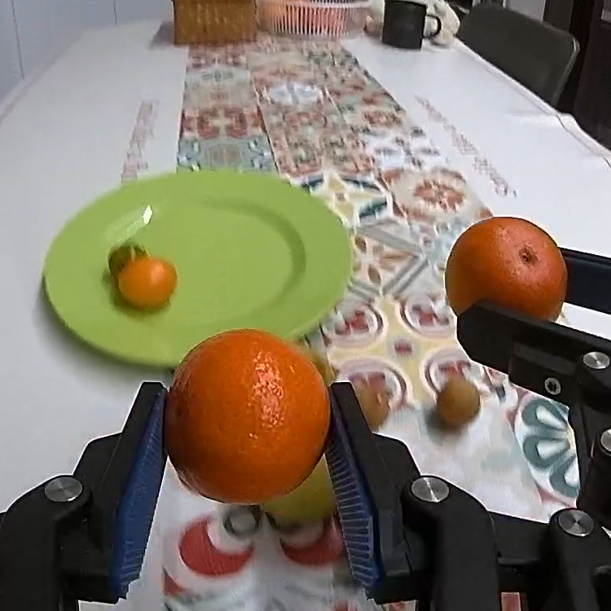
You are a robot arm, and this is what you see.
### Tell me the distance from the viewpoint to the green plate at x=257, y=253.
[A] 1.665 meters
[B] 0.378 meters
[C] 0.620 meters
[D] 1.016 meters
B

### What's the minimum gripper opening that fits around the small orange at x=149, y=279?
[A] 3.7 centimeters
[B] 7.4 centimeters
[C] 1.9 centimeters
A

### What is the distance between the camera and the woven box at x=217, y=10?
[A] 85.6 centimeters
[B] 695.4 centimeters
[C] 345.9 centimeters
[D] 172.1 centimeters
A

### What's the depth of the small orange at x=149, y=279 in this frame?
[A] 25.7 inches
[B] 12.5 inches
B

